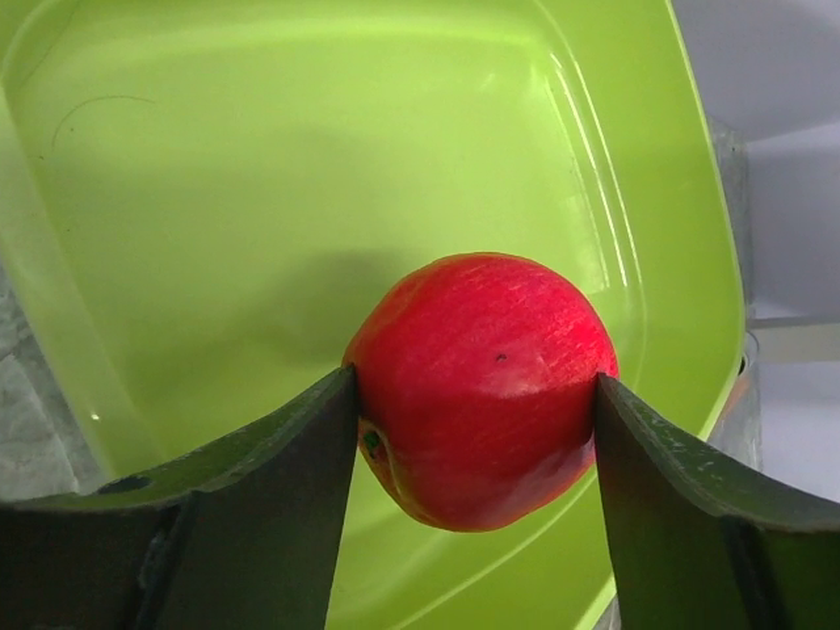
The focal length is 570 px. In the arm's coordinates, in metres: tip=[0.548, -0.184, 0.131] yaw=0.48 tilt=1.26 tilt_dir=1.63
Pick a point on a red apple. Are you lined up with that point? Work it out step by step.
Red apple: at (479, 351)
Going straight down, the gripper lands at: (480, 385)
Error right in the picture ≈ -0.015 m
Error up in the picture ≈ 0.007 m
Picture right, in the arm's axes = (cos(yaw), sin(yaw)) = (cos(0.48), sin(0.48)) = (0.887, 0.462)
Picture up, in the arm's axes = (-sin(yaw), cos(yaw)) = (-0.462, 0.887)
Move = error right * picture right + error up * picture up = -0.015 * (0.887, 0.462) + 0.007 * (-0.462, 0.887) = (-0.017, -0.001) m
Target = tip + move = (0.548, -0.184) + (-0.017, -0.001) = (0.531, -0.185) m
Length of the move = sqrt((-0.017)^2 + (-0.001)^2) = 0.017 m
Lined up (within 0.02 m)? 0.017 < 0.02, so yes
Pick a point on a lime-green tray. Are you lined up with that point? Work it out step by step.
Lime-green tray: at (236, 154)
Going straight down, the gripper lands at: (480, 385)
Error right in the picture ≈ -0.023 m
Error up in the picture ≈ 0.085 m
Picture right, in the arm's axes = (cos(yaw), sin(yaw)) = (cos(0.48), sin(0.48)) = (0.887, 0.462)
Picture up, in the arm's axes = (-sin(yaw), cos(yaw)) = (-0.462, 0.887)
Move = error right * picture right + error up * picture up = -0.023 * (0.887, 0.462) + 0.085 * (-0.462, 0.887) = (-0.060, 0.065) m
Target = tip + move = (0.548, -0.184) + (-0.060, 0.065) = (0.488, -0.119) m
Length of the move = sqrt((-0.060)^2 + 0.065^2) = 0.088 m
Lined up (within 0.02 m)? 0.088 >= 0.02, so no
